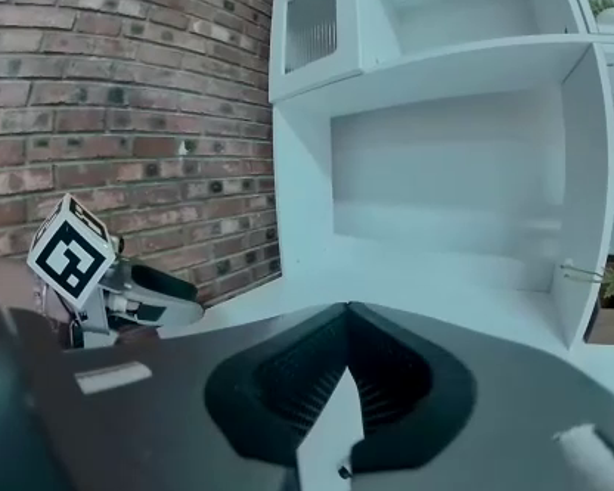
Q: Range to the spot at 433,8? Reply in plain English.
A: The depth of the spot at 433,8 is 32.8 cm.
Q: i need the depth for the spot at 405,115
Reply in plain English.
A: The spot at 405,115 sits 57.3 cm from the camera.
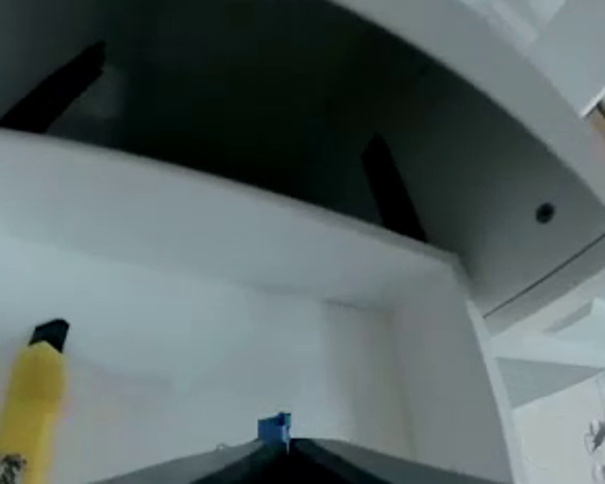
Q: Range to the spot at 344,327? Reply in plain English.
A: The depth of the spot at 344,327 is 23.6 cm.
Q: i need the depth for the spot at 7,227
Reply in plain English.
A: The spot at 7,227 sits 16.0 cm from the camera.
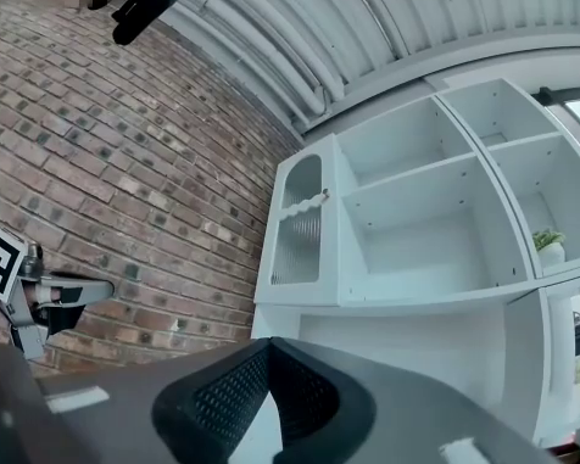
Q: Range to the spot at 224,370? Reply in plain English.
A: The depth of the spot at 224,370 is 6.3 cm.
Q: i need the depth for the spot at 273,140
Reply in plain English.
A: The spot at 273,140 sits 112.6 cm from the camera.
